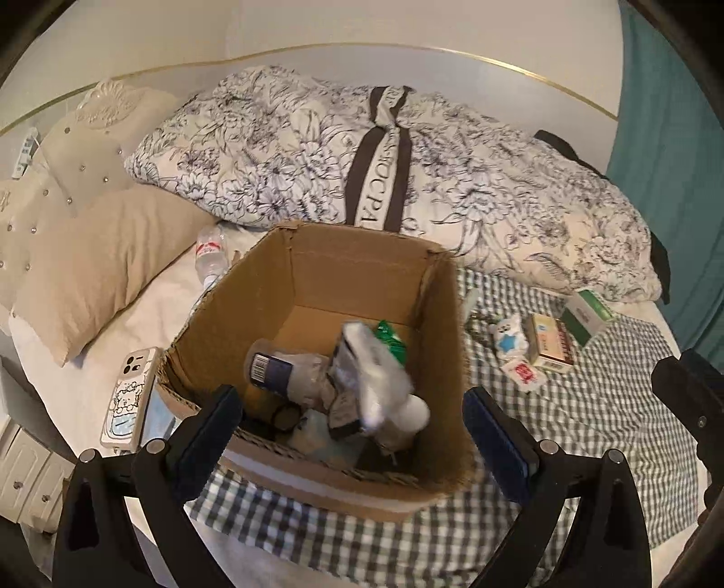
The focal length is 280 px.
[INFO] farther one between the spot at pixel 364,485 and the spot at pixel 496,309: The spot at pixel 496,309.
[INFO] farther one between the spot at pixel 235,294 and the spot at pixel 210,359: The spot at pixel 235,294.
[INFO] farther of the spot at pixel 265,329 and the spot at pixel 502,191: The spot at pixel 502,191.
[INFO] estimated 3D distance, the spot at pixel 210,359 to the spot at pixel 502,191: 60 centimeters.
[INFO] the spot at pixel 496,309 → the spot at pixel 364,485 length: 42 centimeters.
